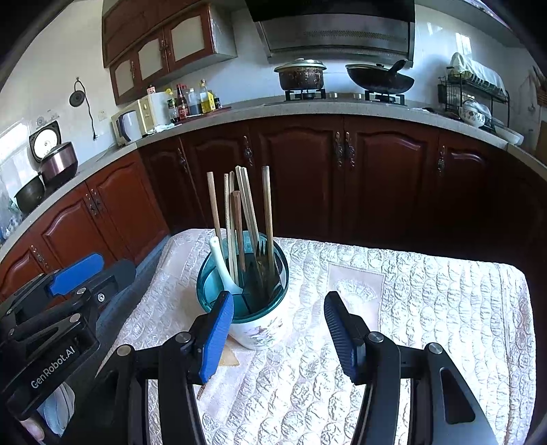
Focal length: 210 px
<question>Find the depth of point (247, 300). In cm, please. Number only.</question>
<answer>29.7</answer>
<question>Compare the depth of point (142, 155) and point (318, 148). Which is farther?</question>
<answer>point (142, 155)</answer>
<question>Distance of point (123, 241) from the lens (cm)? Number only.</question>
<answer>104.4</answer>
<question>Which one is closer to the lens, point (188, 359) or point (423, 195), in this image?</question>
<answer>point (188, 359)</answer>
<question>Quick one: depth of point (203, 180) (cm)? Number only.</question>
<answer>104.7</answer>
